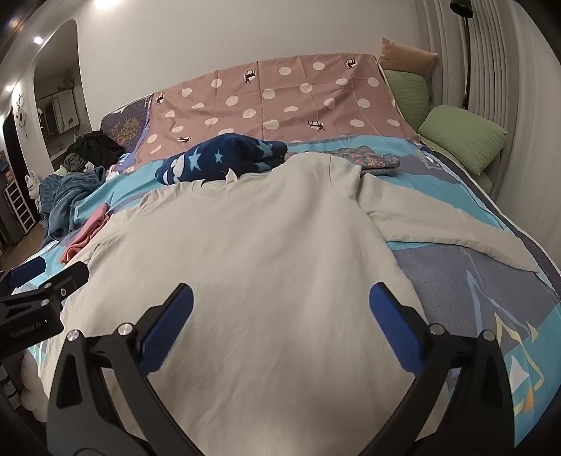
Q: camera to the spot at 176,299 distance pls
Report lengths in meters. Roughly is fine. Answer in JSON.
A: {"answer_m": 0.09}
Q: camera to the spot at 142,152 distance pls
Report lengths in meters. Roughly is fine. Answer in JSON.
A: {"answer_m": 0.94}
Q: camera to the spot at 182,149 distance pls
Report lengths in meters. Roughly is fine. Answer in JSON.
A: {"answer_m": 0.80}
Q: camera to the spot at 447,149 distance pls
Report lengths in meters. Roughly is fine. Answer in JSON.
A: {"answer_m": 0.75}
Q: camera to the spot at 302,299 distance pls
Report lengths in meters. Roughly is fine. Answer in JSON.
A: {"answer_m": 0.18}
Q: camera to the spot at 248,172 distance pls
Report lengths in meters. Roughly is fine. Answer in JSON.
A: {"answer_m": 0.42}
